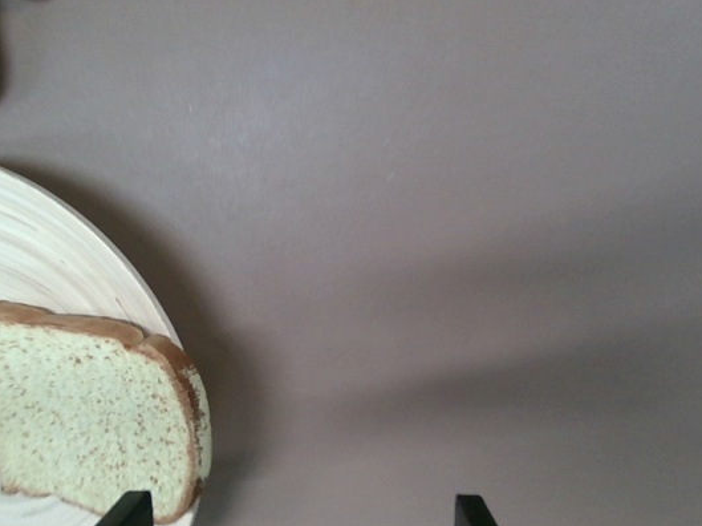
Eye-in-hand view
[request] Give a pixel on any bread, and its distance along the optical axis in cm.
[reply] column 94, row 409, 26.4cm
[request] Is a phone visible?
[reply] no
